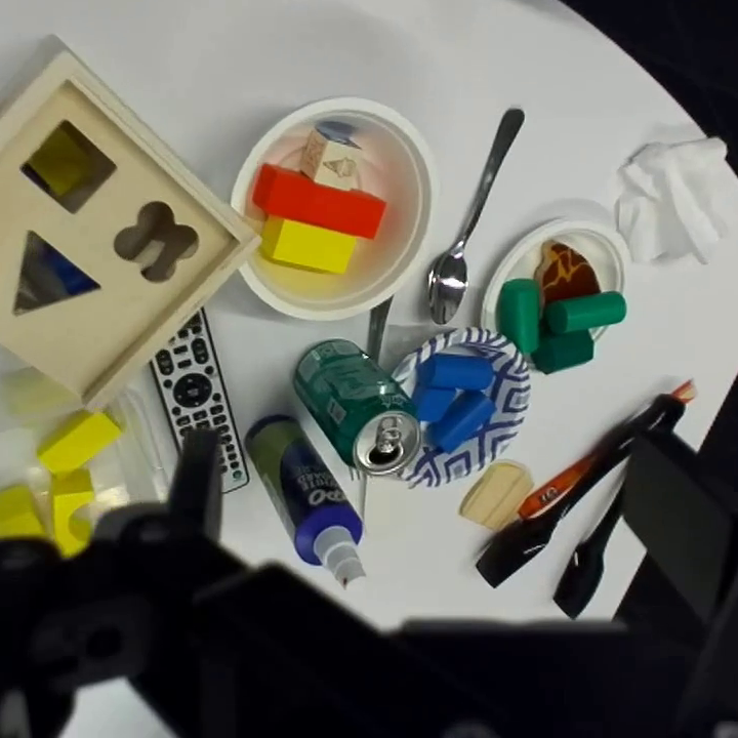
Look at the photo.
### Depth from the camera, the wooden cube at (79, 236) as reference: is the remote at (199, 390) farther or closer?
Farther.

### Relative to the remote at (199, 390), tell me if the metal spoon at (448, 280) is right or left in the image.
Right.

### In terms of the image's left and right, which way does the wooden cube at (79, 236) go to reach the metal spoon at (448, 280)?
Right.

